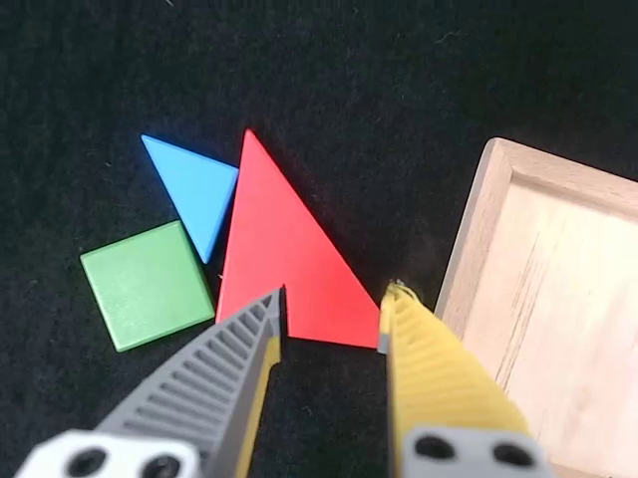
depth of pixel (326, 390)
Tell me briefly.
Looking through the camera, pixel (326, 390) is about 16.6 cm away.
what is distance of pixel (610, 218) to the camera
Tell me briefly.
The camera sees pixel (610, 218) at a depth of 16.7 cm.
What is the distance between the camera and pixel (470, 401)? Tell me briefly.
In camera coordinates, pixel (470, 401) has a depth of 8.7 cm.
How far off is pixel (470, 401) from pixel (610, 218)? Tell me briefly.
The distance from pixel (610, 218) to pixel (470, 401) is 11.9 cm.
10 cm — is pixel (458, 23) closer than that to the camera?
No
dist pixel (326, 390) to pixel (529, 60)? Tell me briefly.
Taking depth into account, pixel (326, 390) and pixel (529, 60) are 14.1 cm apart.
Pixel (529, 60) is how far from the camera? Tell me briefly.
From the viewpoint of this photo, pixel (529, 60) is 16.6 cm away.
